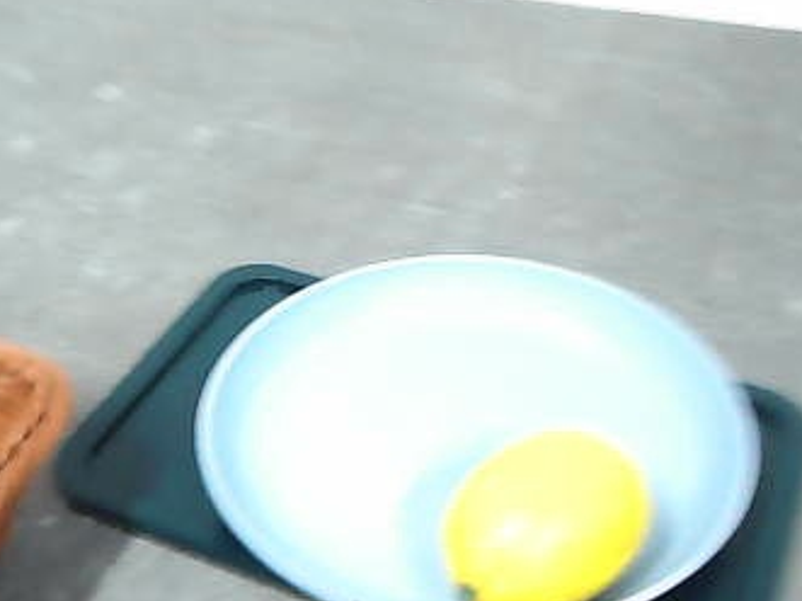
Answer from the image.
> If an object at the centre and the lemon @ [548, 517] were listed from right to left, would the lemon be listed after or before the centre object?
Before
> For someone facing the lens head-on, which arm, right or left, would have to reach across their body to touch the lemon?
Right
